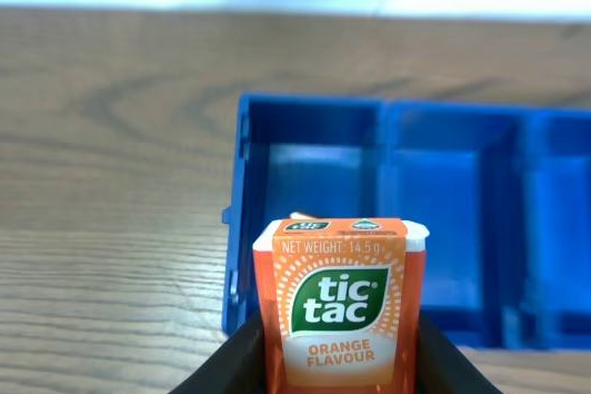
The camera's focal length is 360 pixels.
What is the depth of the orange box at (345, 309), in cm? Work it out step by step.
Real size ≈ 3.2 cm
Edge pixels: (261, 309), (418, 309)
Size in pixels = 418 - 261 = 157 px
Distance from the camera = focal length × real size / size in pixels = 360 × 3.2 / 157 = 7.3 cm
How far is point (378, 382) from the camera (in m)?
0.07
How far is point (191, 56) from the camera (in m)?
0.33
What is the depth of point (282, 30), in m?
0.34
